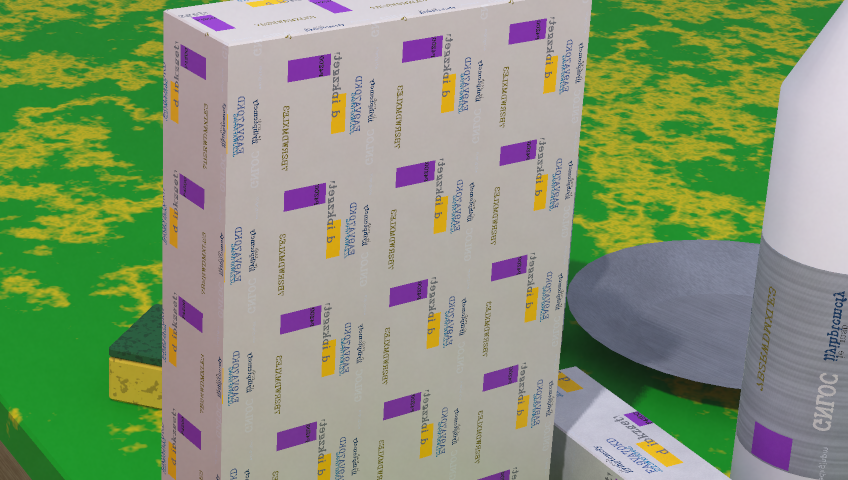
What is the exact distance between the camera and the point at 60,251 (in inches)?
53.02

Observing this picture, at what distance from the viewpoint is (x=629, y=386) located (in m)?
1.210

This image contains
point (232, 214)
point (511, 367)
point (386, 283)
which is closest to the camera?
point (232, 214)

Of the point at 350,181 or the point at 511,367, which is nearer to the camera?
the point at 350,181

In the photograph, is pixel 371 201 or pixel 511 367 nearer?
pixel 371 201

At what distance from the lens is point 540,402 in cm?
103.4

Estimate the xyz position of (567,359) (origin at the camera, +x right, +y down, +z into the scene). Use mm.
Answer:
(88, 73, 1239)

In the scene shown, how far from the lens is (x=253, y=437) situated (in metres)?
0.929

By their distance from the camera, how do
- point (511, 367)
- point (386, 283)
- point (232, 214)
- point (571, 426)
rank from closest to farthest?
point (232, 214)
point (386, 283)
point (511, 367)
point (571, 426)

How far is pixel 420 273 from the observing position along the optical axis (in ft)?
3.130

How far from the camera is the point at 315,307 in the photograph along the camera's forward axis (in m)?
0.923

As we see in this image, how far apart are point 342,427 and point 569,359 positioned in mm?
308

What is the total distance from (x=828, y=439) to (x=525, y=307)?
17.1 centimetres

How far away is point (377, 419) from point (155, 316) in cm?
25.6

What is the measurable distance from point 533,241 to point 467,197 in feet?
0.174

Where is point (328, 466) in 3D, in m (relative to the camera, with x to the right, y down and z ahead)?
(-0.045, 0.108, 0.963)

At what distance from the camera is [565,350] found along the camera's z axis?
125.1 cm

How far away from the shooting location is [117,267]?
1.328 m

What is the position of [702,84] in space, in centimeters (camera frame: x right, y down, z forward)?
(24.0, -13.4, 174.6)

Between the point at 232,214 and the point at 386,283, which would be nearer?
the point at 232,214

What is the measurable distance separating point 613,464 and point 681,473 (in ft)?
0.115

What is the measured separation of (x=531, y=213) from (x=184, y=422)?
0.639 feet

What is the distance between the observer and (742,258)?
135.7 centimetres
